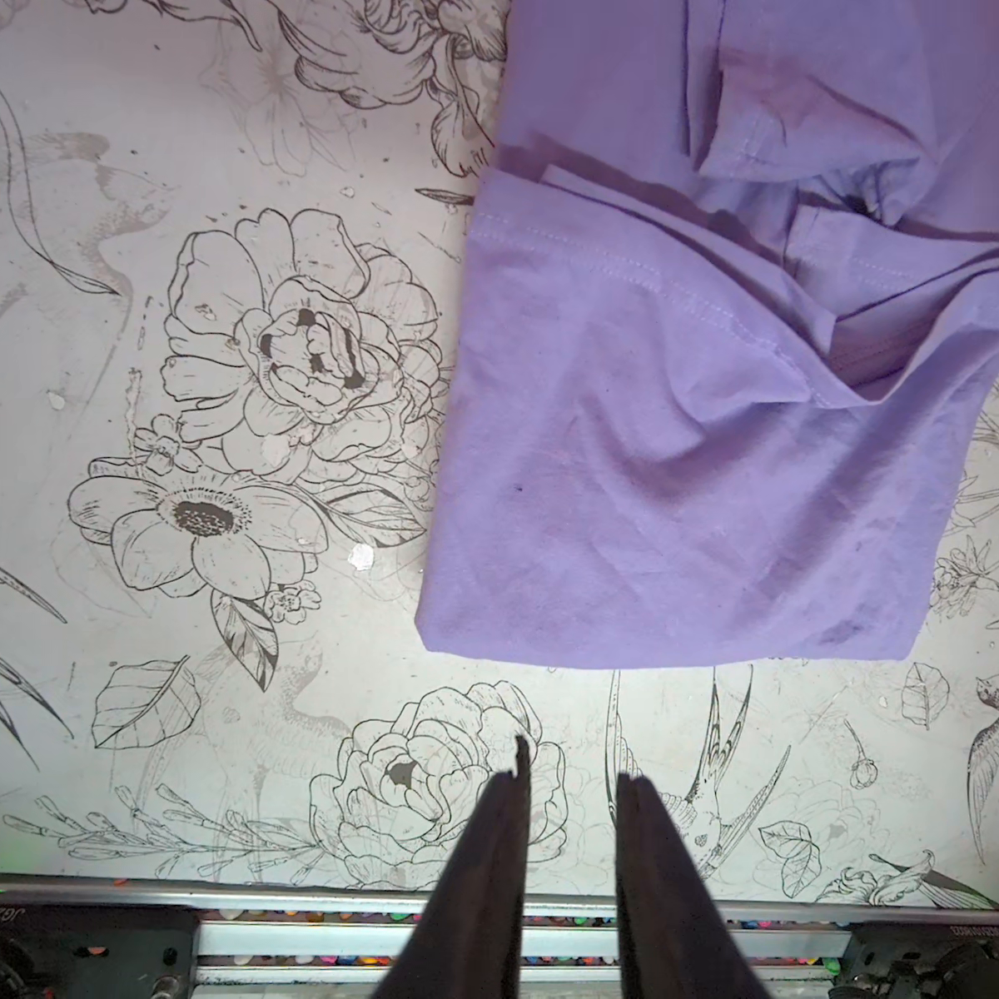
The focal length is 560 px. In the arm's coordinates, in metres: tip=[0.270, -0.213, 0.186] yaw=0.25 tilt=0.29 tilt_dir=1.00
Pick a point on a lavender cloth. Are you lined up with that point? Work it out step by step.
Lavender cloth: at (730, 355)
Spot straight below the gripper: (500, 520)
Gap right in the picture ≈ 0.098 m
Gap up in the picture ≈ 0.062 m
Picture right, in the arm's axes = (cos(yaw), sin(yaw)) = (cos(0.25), sin(0.25)) = (0.969, 0.247)
Picture up, in the arm's axes = (-sin(yaw), cos(yaw)) = (-0.247, 0.969)
Move = gap right · picture right + gap up · picture up = 0.098 · (0.969, 0.247) + 0.062 · (-0.247, 0.969) = (0.080, 0.084) m
New position = tip + move = (0.270, -0.213) + (0.080, 0.084) = (0.350, -0.129) m
Length of the move = √(0.080² + 0.084²) = 0.116 m
Lined up (within 0.02 m)? 0.116 ≥ 0.02, so no
